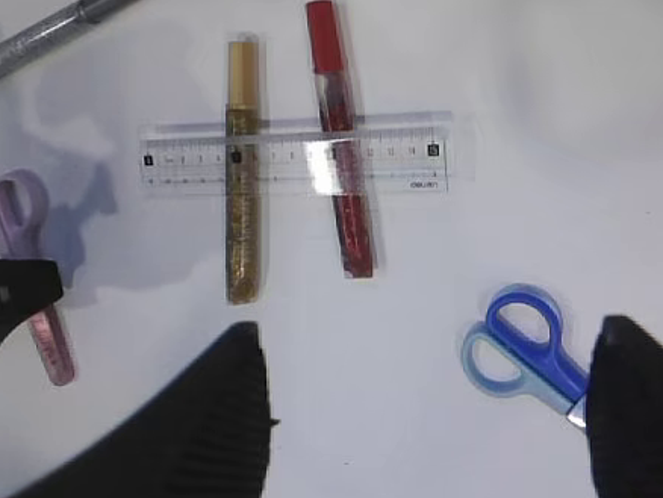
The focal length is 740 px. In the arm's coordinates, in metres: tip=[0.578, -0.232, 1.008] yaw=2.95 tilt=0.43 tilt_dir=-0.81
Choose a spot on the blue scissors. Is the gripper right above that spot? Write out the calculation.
Blue scissors: pixel (550, 377)
Going straight down, the gripper lands at: (585, 156)
Gap right in the image ≈ -0.011 m
Gap up in the image ≈ -0.098 m
Image right, in the arm's axes = (cos(yaw), sin(yaw)) = (cos(2.95), sin(2.95)) = (-0.982, 0.190)
Image up, in the arm's axes = (-sin(yaw), cos(yaw)) = (-0.190, -0.982)
Move = gap right * image right + gap up * image up = -0.011 * (-0.982, 0.190) + (-0.098) * (-0.190, -0.982) = (0.029, 0.094) m
Goal = tip + move = (0.578, -0.232) + (0.029, 0.094) = (0.607, -0.138) m
Length of the move = sqrt(0.029^2 + 0.094^2) = 0.098 m
Lined up (within 0.02 m)? 0.098 >= 0.02, so no
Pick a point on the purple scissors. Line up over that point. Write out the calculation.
Purple scissors: pixel (8, 208)
Going straight down, the gripper lands at: (585, 156)
Gap right in the image ≈ -0.322 m
Gap up in the image ≈ -0.043 m
Image right, in the arm's axes = (cos(yaw), sin(yaw)) = (cos(2.95), sin(2.95)) = (-0.982, 0.190)
Image up, in the arm's axes = (-sin(yaw), cos(yaw)) = (-0.190, -0.982)
Move = gap right * image right + gap up * image up = -0.322 * (-0.982, 0.190) + (-0.043) * (-0.190, -0.982) = (0.324, -0.019) m
Goal = tip + move = (0.578, -0.232) + (0.324, -0.019) = (0.902, -0.251) m
Length of the move = sqrt(0.324^2 + (-0.019)^2) = 0.325 m
Lined up to begin with (within 0.02 m)? 0.325 >= 0.02, so no
